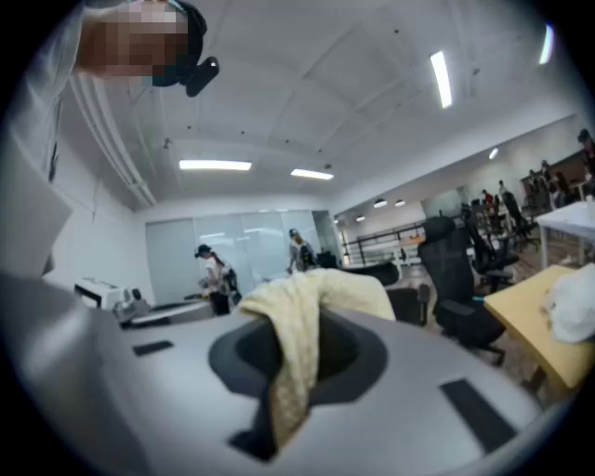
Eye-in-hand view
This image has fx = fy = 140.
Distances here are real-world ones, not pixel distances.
I want to know how far pixel x=170, y=220 is from pixel x=236, y=131. A rough figure will do.

roughly 2.6 meters

How far do you reckon pixel x=180, y=261 is from pixel x=234, y=197? A rough figure will do.

roughly 2.1 meters

Give me the depth of pixel x=251, y=246. A rough figure will do.

roughly 3.5 meters

Could you figure out which of pixel x=234, y=197 and pixel x=170, y=220 is farther away?

pixel x=234, y=197

From the camera, how far is pixel x=236, y=131? A rough figure will do.

roughly 2.5 meters

